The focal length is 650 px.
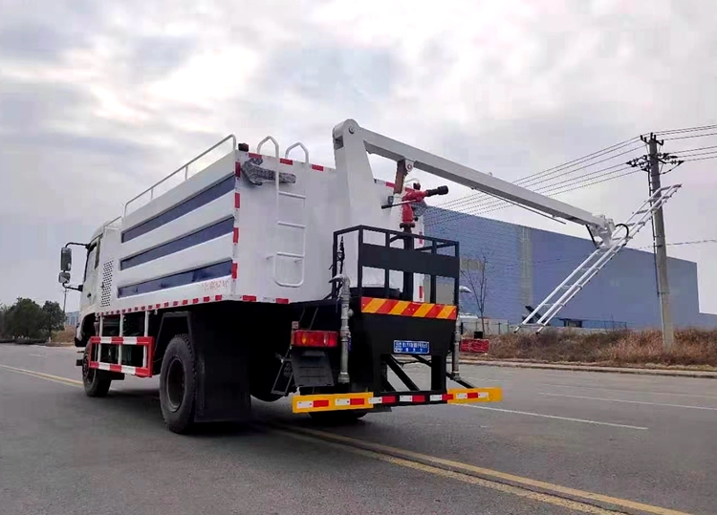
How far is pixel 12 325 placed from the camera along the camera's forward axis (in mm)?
72688

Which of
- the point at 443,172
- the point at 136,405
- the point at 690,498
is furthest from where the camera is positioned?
the point at 136,405

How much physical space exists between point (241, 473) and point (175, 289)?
3208 millimetres

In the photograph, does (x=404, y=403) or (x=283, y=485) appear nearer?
(x=283, y=485)

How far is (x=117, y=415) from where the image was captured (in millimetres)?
9773

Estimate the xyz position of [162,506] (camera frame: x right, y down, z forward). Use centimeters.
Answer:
(-145, 185, 485)

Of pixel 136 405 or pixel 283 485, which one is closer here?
pixel 283 485

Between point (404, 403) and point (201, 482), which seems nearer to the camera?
point (201, 482)

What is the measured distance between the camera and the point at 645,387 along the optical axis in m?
15.9

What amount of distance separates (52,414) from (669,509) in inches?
337

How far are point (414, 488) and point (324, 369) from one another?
1.68 metres

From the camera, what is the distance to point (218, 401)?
7.38 meters

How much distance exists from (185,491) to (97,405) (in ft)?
21.0

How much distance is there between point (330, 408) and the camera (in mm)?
6129

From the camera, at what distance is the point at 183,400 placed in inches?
299

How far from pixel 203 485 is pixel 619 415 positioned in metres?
7.12

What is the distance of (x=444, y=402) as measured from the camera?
7.06m

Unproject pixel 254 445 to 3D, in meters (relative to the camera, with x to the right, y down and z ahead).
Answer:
(-1.14, 2.08, 7.21)

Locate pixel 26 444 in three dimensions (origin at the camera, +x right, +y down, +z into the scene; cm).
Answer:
(-373, 210, 735)

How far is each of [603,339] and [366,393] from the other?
82.1ft

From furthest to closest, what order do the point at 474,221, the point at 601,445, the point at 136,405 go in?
the point at 474,221
the point at 136,405
the point at 601,445

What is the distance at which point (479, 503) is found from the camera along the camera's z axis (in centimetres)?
492

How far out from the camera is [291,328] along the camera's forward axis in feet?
23.8
